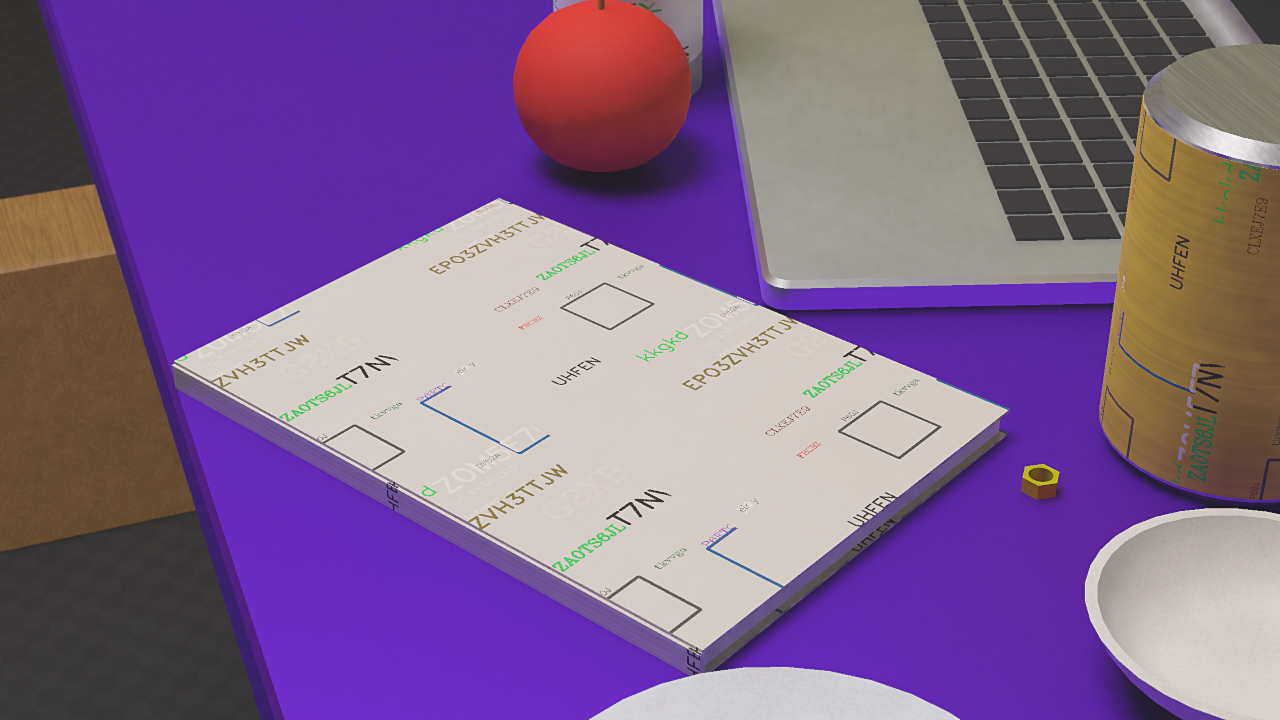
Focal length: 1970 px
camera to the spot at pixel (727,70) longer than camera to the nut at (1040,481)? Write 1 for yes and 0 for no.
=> 1
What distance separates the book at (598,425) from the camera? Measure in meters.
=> 0.567
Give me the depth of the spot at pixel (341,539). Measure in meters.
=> 0.537
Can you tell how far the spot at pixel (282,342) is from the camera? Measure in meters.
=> 0.608
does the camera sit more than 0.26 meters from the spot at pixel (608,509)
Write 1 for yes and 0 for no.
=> 1
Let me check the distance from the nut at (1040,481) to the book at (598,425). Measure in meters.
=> 0.127
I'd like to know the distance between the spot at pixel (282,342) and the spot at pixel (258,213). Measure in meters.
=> 0.107
